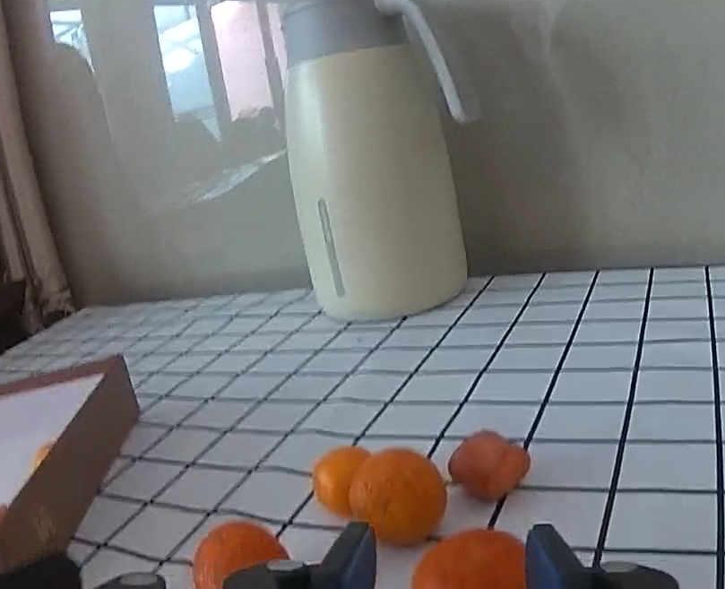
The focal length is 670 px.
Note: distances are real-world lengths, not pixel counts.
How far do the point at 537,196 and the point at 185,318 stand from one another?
0.369 m

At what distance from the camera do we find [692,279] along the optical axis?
0.487 m

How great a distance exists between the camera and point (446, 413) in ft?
1.207

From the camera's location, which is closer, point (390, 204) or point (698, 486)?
point (698, 486)

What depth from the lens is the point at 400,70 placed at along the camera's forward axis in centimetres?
50.2

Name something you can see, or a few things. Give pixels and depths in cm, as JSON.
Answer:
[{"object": "mandarin", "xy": [473, 588], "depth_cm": 18.8}, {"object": "cream thermos jug", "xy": [375, 156], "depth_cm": 50.7}]

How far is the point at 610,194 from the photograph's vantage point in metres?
0.558

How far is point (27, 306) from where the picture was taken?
0.882 metres

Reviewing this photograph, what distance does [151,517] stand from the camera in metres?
0.326

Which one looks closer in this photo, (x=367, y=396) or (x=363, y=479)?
(x=363, y=479)

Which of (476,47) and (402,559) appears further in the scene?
(476,47)

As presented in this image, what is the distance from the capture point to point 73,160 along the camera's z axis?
0.844 meters

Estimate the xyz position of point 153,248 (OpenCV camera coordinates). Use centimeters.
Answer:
(-26.4, -6.2, 82.1)

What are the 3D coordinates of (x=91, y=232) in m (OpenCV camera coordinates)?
(-0.371, -0.092, 0.867)

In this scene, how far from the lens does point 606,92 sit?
0.534 m

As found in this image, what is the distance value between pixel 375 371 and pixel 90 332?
1.394ft

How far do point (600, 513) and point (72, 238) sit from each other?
834 mm

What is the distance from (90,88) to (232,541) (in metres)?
0.730
